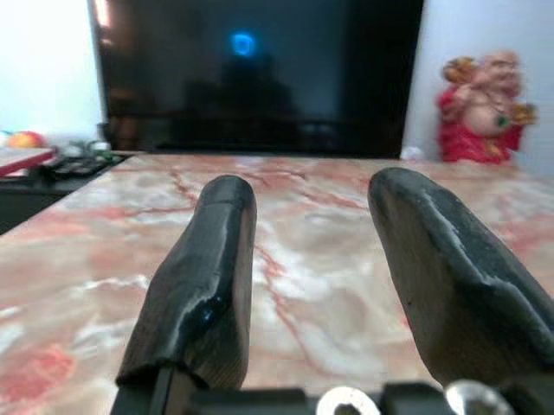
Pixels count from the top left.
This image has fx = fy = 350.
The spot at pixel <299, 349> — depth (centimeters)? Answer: 25.5 centimeters
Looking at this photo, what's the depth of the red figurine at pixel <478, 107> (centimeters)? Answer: 118.1 centimeters
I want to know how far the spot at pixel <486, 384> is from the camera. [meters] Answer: 0.068 meters
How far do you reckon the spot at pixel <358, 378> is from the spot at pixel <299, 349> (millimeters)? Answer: 46 millimeters
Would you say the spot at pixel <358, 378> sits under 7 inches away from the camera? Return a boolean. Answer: false
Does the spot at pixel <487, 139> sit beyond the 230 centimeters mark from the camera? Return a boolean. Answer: false
